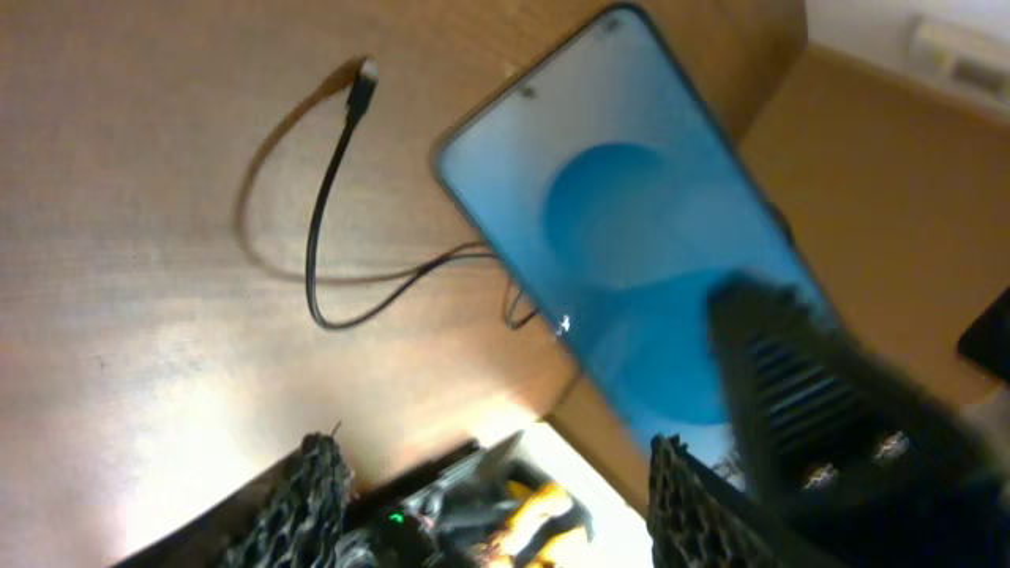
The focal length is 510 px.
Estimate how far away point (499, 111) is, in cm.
14.6
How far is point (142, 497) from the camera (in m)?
0.32
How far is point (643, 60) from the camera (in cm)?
13.6
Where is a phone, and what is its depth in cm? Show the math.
Location: (591, 172)
Edge pixels: (549, 320), (744, 172)
Size in pixels = √((744 − 549)² + (320 − 172)²) = 245 px
Physical size ≈ 7.1 cm
Distance from the camera = focal length × physical size / size in pixels = 510 × 7.1 / 245 = 14.8 cm
